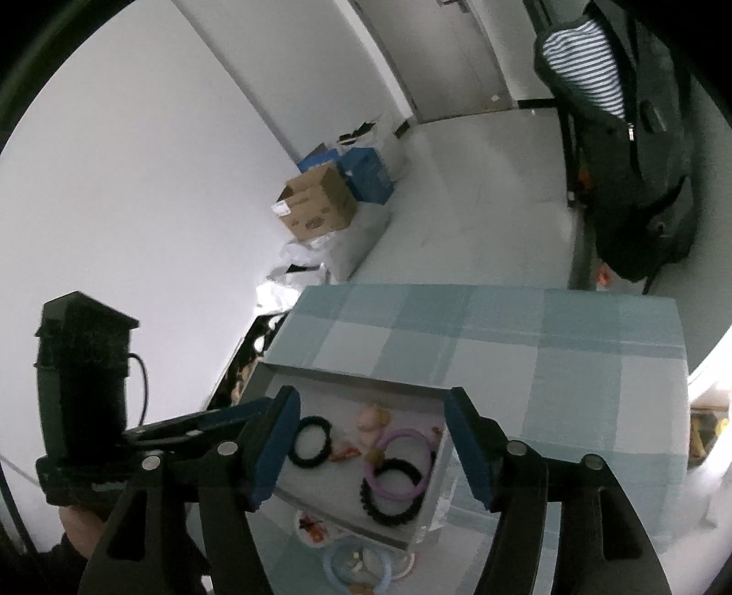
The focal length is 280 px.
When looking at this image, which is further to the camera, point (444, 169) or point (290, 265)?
point (444, 169)

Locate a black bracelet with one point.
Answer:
[391,501]

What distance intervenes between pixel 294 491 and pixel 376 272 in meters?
0.87

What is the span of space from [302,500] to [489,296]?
9.76 inches

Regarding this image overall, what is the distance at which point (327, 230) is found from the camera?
3.529 ft

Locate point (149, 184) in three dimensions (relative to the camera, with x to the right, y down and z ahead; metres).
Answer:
(-0.762, -0.453, 0.651)

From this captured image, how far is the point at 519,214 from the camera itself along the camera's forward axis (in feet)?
2.87

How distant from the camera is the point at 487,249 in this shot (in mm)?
848

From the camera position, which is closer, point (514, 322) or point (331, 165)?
point (514, 322)

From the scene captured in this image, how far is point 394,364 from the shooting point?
0.824 ft

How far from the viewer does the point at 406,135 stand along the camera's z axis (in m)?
1.88

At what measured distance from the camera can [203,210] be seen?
2.778 ft

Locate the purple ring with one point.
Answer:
[398, 464]

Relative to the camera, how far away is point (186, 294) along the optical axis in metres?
0.85

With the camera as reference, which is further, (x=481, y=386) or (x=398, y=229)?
(x=398, y=229)

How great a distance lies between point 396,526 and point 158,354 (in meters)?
0.98

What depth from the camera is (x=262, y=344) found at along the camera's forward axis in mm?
973

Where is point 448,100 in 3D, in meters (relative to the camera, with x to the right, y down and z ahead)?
(0.589, -1.715, 1.690)

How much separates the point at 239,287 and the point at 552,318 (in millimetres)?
1066
